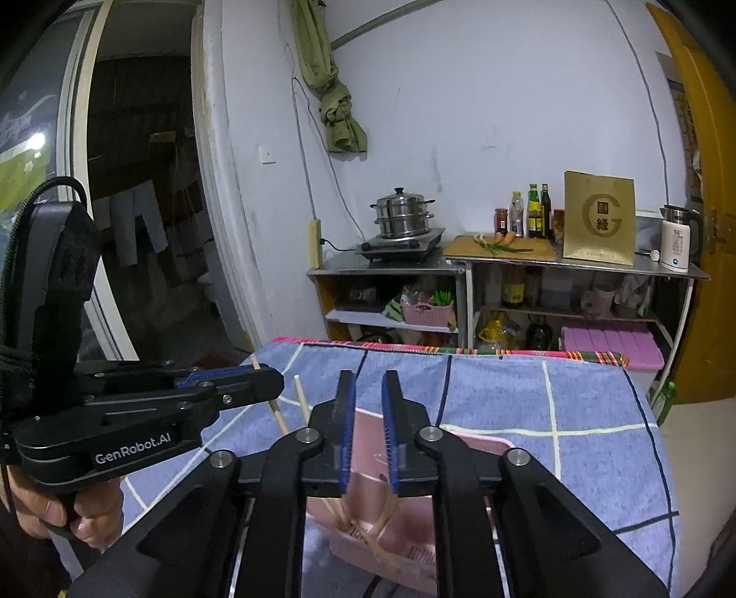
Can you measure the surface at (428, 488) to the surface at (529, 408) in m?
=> 0.358
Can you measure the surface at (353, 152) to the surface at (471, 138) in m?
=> 0.685
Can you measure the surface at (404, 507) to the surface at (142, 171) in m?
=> 3.167
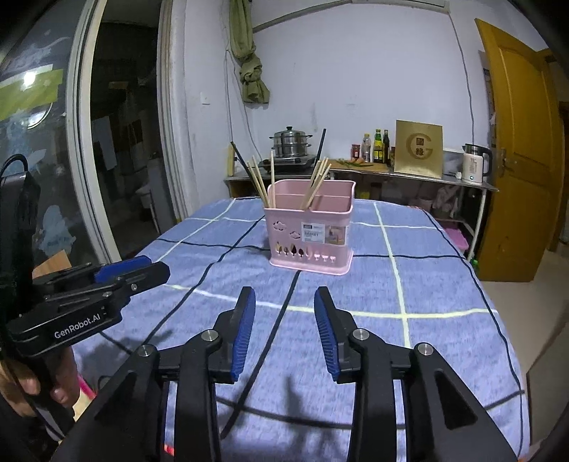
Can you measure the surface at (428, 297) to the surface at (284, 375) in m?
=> 0.236
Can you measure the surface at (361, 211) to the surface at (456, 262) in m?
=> 0.322
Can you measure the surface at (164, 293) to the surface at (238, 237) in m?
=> 0.227
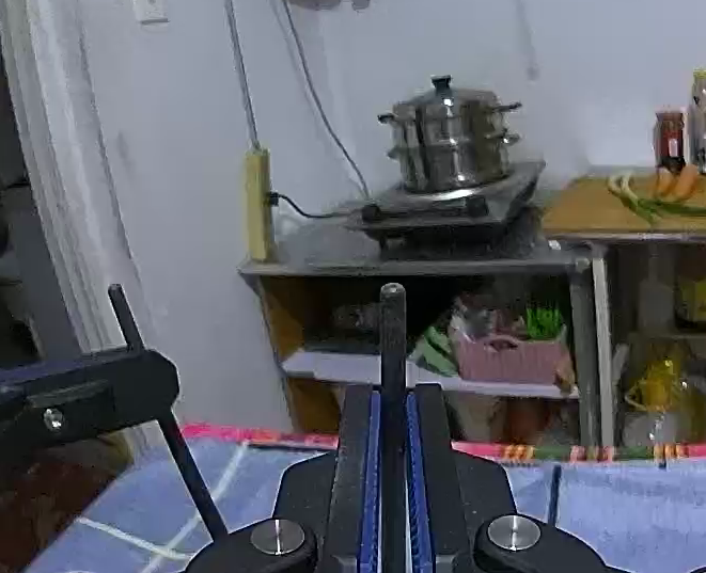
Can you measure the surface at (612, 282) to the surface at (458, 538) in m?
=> 1.153
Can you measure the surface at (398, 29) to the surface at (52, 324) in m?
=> 1.343
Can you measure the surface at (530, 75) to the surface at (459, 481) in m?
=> 1.512
